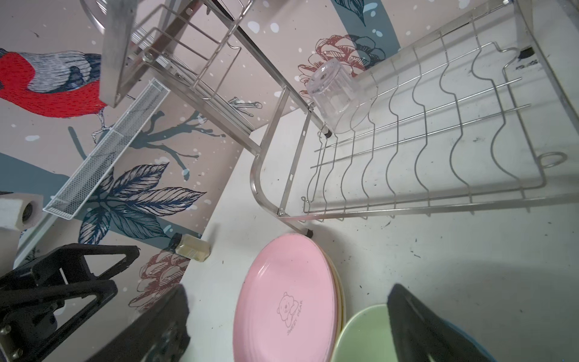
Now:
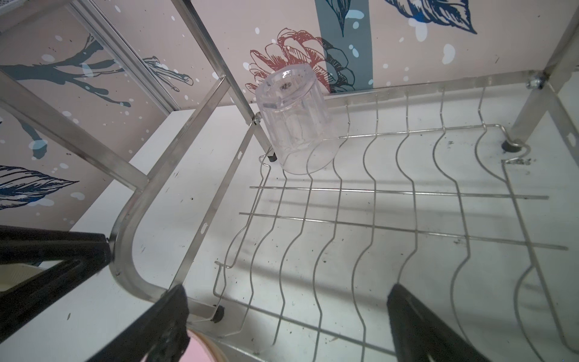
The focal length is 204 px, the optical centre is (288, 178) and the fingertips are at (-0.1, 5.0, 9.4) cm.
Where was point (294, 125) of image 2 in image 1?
[336, 102]
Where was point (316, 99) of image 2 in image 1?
[343, 76]
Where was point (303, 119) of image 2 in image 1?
[341, 95]
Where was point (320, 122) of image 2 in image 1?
[351, 91]
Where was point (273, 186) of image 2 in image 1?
[329, 145]
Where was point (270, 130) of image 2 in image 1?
[320, 109]
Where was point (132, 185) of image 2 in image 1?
[255, 151]
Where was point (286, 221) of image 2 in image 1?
[340, 161]
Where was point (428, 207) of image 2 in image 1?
[435, 118]
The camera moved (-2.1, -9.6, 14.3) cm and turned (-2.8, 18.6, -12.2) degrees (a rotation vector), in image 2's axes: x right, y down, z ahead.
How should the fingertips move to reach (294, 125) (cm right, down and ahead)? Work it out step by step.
Same point in image 1: (336, 102)
Lens distortion: small, but non-square pixels can throw off triangulation
Depth ≈ 21.4 cm
Right of the camera ≈ 0.6 cm
Down from the camera ≈ -5.2 cm
Offset = (right, down, depth) - fingertips = (0.6, -5.2, 21.4) - (-0.1, 5.0, 9.4) = (0.7, -10.2, 12.0) cm
Would closing now pinch that exact spot? no
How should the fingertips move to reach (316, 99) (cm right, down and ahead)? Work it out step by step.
Same point in image 1: (343, 76)
Lens distortion: small, but non-square pixels can throw off triangulation
Depth ≈ 20.5 cm
Right of the camera ≈ 2.8 cm
Down from the camera ≈ -7.4 cm
Offset = (right, down, depth) - fingertips = (2.8, -7.4, 20.5) - (-0.1, 5.0, 9.4) = (2.9, -12.4, 11.1) cm
Would closing now pinch that exact spot? no
